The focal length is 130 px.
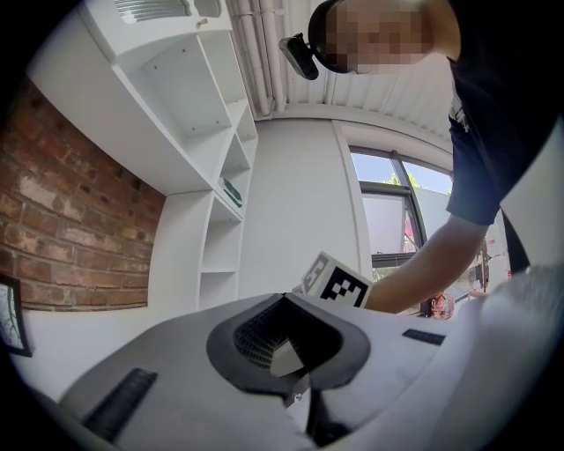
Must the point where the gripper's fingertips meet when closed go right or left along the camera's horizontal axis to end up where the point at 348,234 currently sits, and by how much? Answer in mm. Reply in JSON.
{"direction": "right", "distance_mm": 492}

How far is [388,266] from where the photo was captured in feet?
3.586

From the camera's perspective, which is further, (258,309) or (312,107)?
(312,107)

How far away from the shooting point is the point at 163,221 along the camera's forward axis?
0.392 meters

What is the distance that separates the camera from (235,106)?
22.49 inches

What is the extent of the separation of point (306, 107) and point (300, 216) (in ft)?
5.009

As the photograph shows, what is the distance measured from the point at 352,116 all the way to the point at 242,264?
214.5cm

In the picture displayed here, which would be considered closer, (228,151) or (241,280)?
(228,151)

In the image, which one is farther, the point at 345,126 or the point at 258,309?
the point at 345,126

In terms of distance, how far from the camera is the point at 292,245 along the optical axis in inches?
37.61

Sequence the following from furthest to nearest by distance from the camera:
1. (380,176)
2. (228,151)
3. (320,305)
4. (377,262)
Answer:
(380,176) → (377,262) → (228,151) → (320,305)

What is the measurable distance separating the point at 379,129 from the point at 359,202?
1.399 metres

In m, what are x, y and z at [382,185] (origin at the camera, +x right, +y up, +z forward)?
(1.236, 0.499, 1.392)

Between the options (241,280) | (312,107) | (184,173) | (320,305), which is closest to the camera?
(320,305)

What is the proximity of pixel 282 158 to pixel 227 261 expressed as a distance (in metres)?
1.075

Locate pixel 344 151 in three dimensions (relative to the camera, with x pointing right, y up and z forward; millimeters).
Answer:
(644, 792, 1233)

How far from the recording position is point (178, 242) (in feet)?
1.182

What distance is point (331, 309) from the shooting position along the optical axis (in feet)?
0.245

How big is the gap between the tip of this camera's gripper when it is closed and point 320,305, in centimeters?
3.2

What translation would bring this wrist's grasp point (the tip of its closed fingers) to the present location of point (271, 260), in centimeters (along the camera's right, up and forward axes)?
(-9.0, -19.5, 81.7)

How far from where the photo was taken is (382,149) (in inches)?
65.22

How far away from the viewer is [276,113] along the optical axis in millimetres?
1263

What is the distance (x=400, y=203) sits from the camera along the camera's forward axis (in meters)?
1.474

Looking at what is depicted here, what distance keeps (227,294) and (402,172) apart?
2.425 m

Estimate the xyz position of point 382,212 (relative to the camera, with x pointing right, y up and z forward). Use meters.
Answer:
(1.257, 0.162, 1.451)

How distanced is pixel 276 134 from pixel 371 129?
1.319m

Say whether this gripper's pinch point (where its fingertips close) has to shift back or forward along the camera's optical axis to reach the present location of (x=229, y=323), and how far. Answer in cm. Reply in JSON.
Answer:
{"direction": "back", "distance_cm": 5.1}
